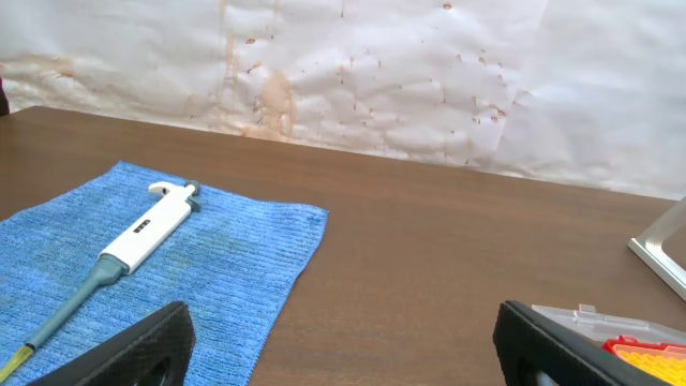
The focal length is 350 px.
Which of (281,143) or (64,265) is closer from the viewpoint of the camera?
(64,265)

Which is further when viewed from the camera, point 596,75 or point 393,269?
point 596,75

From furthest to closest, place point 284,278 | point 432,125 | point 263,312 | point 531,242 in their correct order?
point 432,125
point 531,242
point 284,278
point 263,312

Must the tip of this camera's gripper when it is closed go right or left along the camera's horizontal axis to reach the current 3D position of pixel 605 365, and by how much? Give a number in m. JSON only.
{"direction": "right", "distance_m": 0.047}

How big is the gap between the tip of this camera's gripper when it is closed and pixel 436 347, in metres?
0.233

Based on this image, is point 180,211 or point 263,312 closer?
point 263,312

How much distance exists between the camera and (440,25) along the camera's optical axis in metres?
0.518

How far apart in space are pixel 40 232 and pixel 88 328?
146mm

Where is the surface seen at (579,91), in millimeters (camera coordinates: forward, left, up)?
(550, -390, 164)

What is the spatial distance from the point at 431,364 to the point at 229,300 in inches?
6.95

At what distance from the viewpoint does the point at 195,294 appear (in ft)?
0.995

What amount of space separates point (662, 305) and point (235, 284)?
1.494 ft

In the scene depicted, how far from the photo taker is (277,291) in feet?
1.049

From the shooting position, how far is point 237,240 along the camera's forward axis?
1.218ft

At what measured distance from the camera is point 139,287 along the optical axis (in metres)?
0.301

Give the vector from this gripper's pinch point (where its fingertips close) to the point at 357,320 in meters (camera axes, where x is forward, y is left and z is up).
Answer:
(0.209, -0.019, -0.075)

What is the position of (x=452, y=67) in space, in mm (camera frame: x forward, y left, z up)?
(543, -184, 199)

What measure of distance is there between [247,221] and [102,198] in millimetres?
171

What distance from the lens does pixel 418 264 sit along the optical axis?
0.381 meters

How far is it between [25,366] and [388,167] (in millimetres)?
484

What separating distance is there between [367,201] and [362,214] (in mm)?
37

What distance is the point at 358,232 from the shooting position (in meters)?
0.417

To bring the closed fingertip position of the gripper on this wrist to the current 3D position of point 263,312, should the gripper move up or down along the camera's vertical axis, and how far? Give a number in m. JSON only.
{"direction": "down", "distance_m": 0.065}

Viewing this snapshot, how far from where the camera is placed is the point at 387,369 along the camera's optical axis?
10.58 inches

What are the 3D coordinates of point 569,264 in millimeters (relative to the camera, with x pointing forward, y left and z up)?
(417, -283, -85)

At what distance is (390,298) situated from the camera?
0.333 meters

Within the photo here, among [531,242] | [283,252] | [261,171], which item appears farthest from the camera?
[261,171]
